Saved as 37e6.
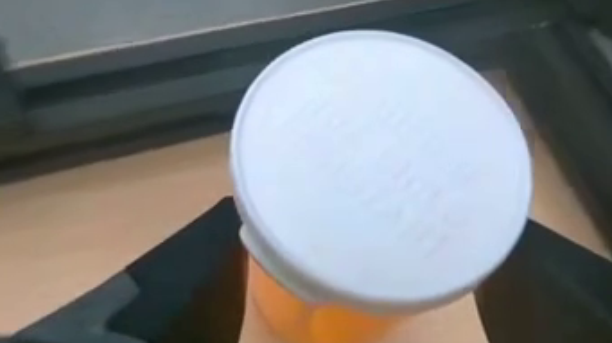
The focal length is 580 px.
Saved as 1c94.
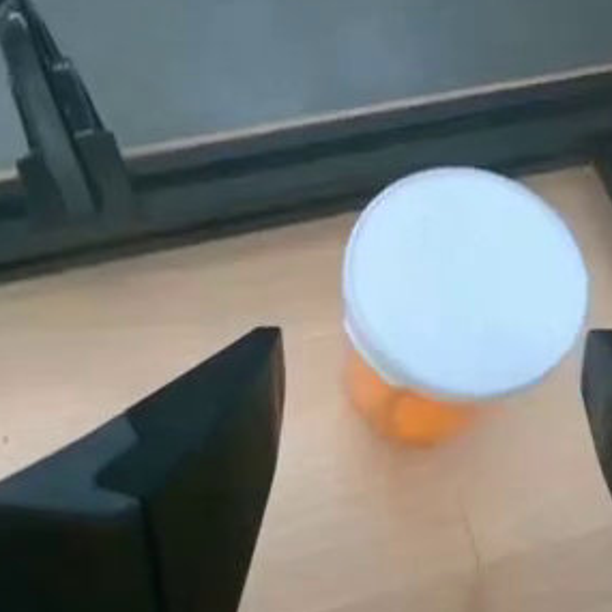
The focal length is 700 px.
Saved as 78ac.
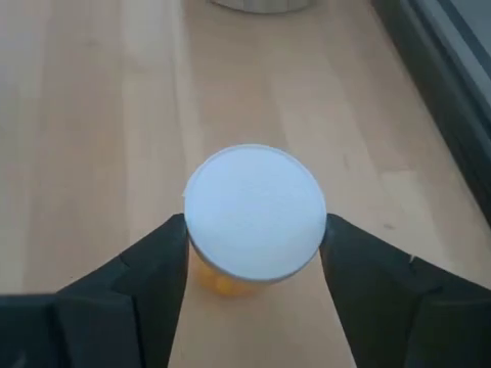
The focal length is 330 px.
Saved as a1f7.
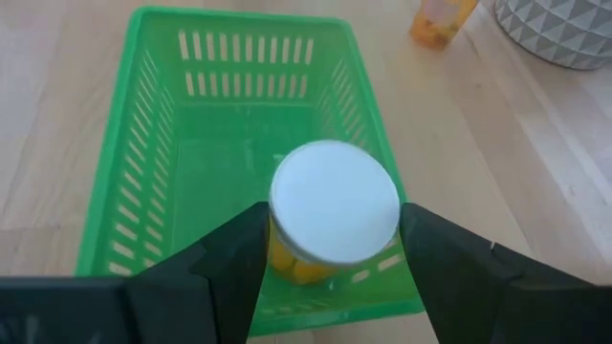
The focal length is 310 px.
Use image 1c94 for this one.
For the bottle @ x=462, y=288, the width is 0.048 meters.
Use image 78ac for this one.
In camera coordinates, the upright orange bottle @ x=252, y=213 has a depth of 0.104 meters.
